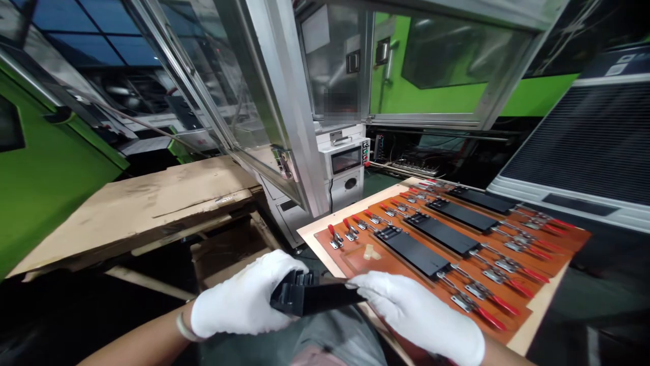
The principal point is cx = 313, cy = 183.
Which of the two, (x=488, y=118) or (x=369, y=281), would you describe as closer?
(x=369, y=281)

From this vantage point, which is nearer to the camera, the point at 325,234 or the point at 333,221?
the point at 325,234

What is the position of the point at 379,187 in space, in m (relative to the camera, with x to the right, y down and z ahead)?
(0.784, 0.056, 1.920)

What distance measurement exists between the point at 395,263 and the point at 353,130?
759 millimetres

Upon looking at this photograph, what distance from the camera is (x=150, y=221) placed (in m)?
0.40

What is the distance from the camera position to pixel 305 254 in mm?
1155

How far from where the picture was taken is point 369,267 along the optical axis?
0.49 meters

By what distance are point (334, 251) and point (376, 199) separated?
397mm

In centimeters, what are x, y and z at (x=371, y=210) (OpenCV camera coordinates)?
(25.9, 15.7, 71.8)

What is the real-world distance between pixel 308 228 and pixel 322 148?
1.593ft

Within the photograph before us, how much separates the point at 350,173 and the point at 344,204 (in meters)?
0.30

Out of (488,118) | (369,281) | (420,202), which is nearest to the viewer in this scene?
(369,281)

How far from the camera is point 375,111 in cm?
171.6

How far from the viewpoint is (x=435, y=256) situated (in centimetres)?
47.7

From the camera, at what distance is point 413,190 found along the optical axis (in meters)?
0.80

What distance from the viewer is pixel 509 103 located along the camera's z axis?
996 millimetres

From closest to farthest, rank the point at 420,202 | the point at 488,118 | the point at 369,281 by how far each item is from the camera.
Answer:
the point at 369,281, the point at 488,118, the point at 420,202

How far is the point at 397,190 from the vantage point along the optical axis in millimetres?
837

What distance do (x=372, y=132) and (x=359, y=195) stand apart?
121.3 centimetres

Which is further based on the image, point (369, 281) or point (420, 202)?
point (420, 202)

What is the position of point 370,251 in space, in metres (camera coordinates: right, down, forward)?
(0.189, 0.299, 0.534)

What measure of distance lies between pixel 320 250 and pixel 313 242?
4.5 cm

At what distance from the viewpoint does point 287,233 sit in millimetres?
1012
